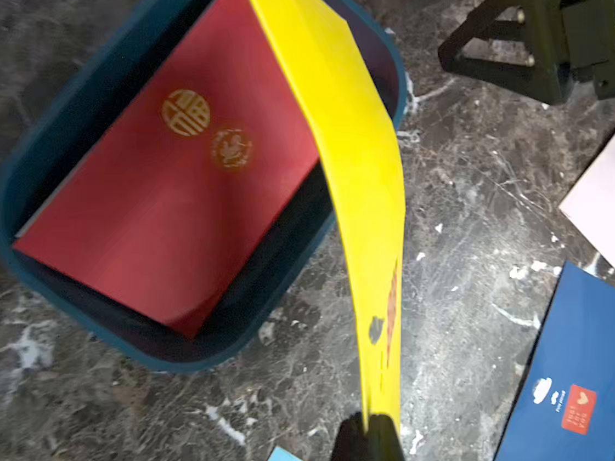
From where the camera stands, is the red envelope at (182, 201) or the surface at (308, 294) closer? The red envelope at (182, 201)
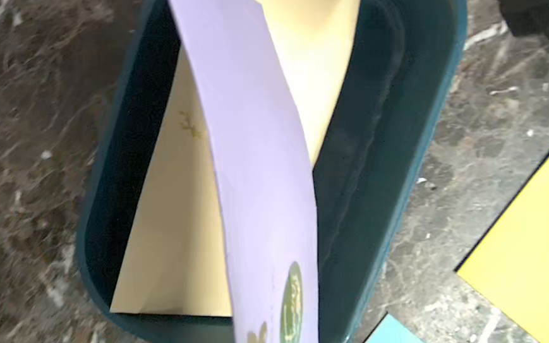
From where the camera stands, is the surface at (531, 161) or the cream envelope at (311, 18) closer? The cream envelope at (311, 18)
